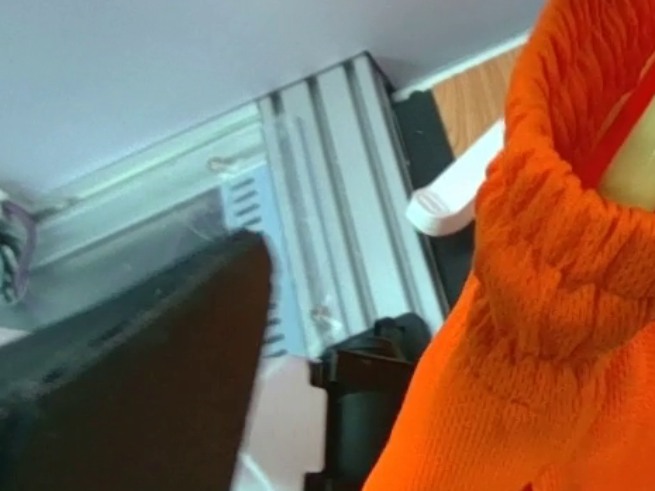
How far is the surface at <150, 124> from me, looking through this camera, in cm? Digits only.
70.3
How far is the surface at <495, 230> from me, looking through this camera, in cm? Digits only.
13.9
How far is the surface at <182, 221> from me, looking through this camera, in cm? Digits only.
68.9
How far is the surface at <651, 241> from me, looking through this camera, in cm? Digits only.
12.7
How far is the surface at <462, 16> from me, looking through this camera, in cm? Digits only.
65.9
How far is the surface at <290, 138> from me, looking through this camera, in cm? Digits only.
67.3
